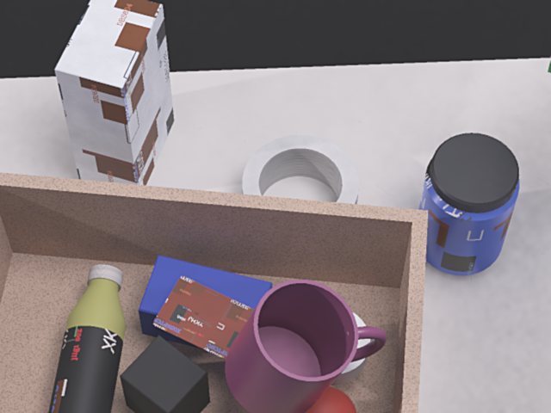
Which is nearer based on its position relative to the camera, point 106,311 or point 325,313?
point 325,313

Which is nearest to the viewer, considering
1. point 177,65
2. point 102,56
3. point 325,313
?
point 325,313

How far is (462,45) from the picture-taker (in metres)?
1.82

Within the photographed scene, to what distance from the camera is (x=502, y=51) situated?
183.9 centimetres

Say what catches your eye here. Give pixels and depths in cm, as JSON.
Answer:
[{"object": "block", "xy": [164, 381], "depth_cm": 109.1}, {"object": "card", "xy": [202, 317], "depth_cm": 113.2}]

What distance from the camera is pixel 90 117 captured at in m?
1.16

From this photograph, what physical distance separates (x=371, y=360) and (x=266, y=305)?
166 mm

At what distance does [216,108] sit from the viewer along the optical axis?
4.315ft

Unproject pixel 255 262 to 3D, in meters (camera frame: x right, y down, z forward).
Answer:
(-0.018, 0.050, 1.196)

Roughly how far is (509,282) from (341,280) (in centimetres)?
15.3

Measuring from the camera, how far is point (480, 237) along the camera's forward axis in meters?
1.16

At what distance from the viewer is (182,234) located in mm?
1166

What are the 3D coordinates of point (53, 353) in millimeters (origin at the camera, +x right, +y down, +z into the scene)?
(-194, 129, 1173)

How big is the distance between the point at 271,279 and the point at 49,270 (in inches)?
7.95

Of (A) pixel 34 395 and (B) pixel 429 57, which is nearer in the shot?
(A) pixel 34 395

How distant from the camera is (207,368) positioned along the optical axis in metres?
1.17

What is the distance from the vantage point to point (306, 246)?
1.16 m

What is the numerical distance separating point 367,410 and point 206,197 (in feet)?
0.75
